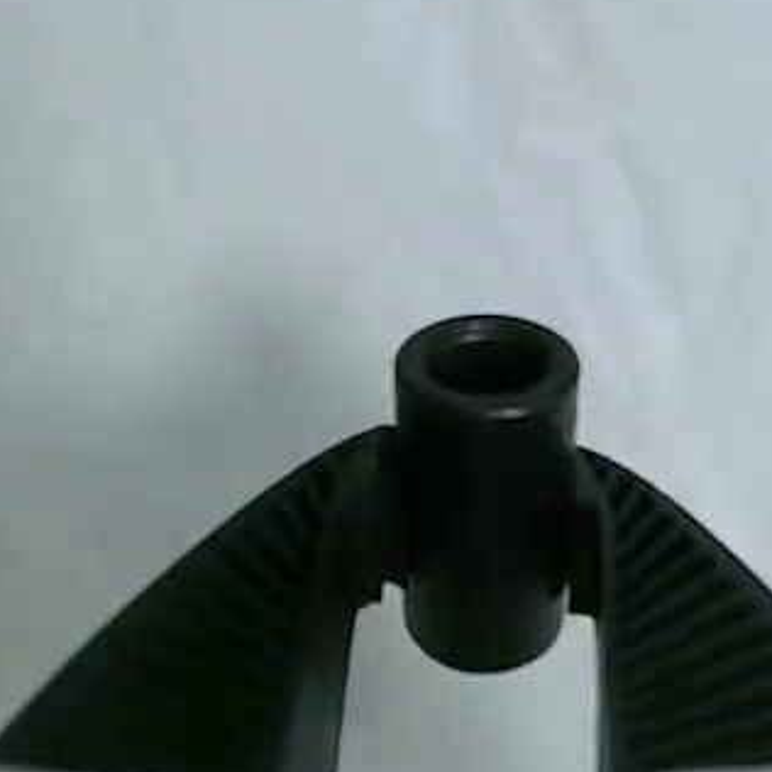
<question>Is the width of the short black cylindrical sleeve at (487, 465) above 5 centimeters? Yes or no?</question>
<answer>no</answer>
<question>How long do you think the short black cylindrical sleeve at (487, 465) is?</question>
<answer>4.2 centimeters</answer>
